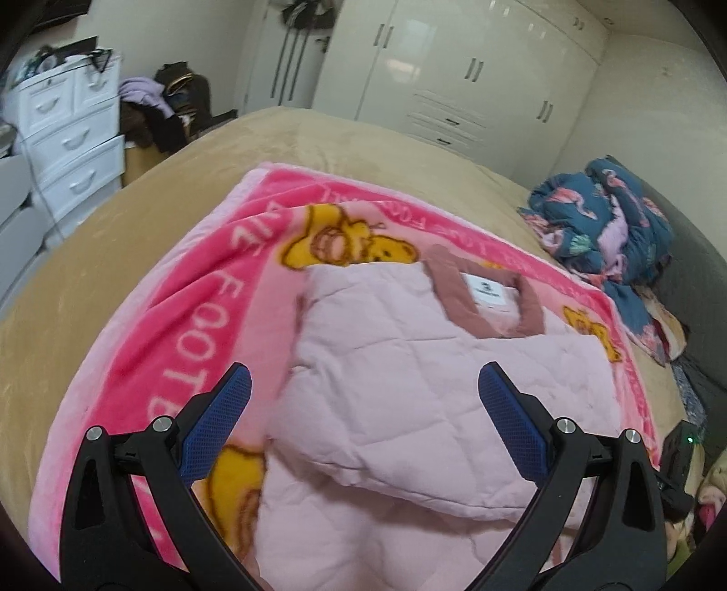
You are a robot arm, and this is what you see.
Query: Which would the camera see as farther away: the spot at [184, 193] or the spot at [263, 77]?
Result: The spot at [263, 77]
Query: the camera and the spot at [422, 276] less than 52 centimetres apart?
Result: Yes
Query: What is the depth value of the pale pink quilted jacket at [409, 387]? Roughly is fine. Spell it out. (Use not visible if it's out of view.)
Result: Twenty-one centimetres
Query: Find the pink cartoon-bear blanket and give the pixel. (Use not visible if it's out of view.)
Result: [205, 309]
